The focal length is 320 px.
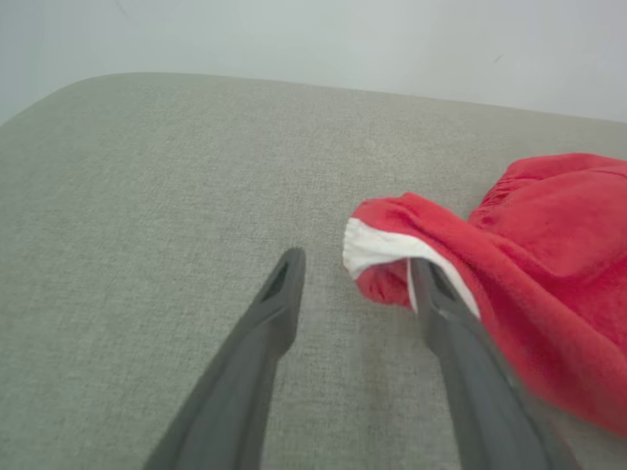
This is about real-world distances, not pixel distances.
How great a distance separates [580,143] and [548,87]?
0.289 m

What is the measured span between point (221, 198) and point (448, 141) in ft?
0.642

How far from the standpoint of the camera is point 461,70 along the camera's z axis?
1.612ft

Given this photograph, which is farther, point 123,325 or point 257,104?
point 257,104

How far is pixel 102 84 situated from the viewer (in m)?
0.358

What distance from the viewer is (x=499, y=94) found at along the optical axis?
0.506m

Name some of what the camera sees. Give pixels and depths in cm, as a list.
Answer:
- garment [581,260]: 11.6 cm

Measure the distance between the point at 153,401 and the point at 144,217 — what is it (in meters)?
0.113

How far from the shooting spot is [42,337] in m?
0.157

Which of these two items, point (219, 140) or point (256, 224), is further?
point (219, 140)

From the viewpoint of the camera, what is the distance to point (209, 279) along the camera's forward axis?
0.174m

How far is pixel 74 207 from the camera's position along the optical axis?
213 millimetres

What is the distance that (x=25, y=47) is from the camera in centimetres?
55.8

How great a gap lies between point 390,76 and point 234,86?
28.7 cm

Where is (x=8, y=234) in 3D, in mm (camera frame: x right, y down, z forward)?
(-185, -1, 201)

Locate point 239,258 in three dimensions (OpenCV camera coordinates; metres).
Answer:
(-0.041, 0.013, 0.182)

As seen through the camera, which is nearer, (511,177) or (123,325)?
(123,325)

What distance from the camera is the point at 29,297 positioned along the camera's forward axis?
0.172 m
